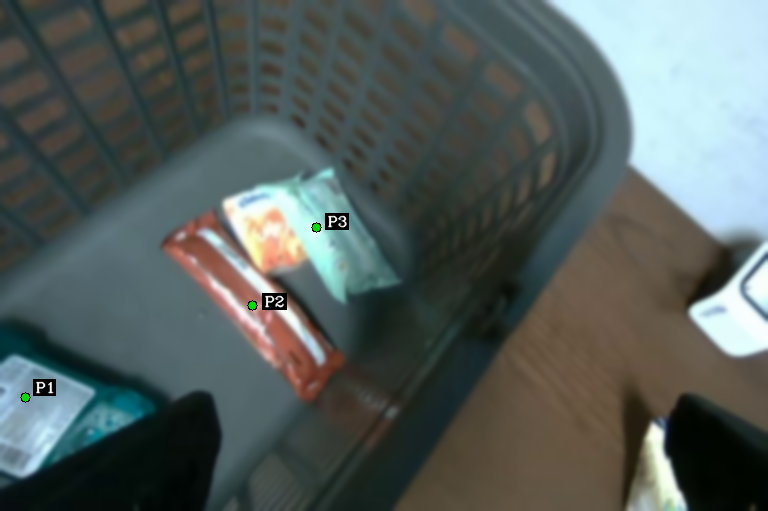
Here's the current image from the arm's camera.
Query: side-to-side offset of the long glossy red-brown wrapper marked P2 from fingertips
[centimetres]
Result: left: 15.0
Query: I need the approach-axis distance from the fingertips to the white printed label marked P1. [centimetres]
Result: 14.4
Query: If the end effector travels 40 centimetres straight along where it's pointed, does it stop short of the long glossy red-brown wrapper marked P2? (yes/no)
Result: No
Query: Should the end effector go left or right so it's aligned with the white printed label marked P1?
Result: left
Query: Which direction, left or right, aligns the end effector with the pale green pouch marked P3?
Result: left
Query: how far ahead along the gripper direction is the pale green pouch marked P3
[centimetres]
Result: 29.1
